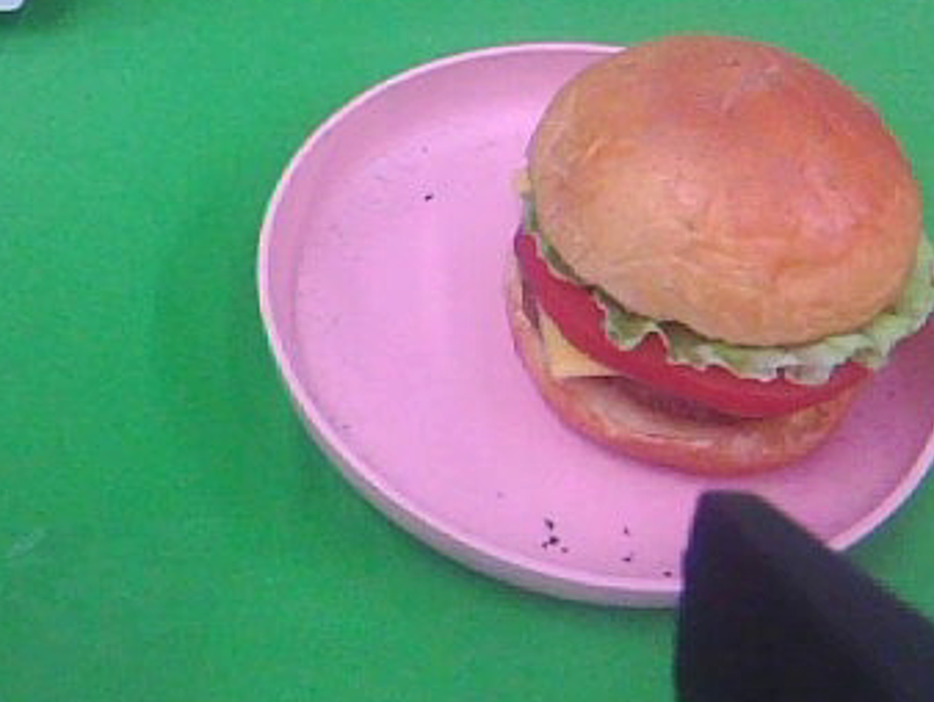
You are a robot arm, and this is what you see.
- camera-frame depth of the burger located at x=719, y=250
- Close to 13.6 inches.
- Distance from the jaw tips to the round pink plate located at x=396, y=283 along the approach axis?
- Estimated 12.2 inches.
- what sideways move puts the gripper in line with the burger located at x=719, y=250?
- Close to 4.3 inches right.
